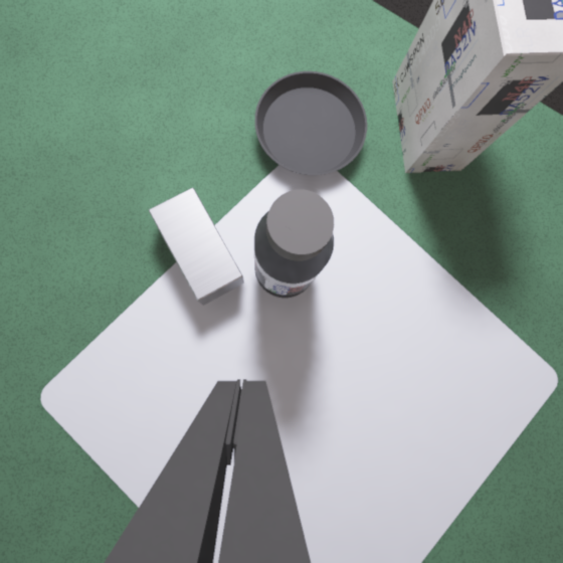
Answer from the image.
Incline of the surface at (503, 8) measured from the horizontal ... 1°
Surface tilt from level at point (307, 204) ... 0°
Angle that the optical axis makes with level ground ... 80°
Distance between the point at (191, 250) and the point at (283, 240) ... 4 inches
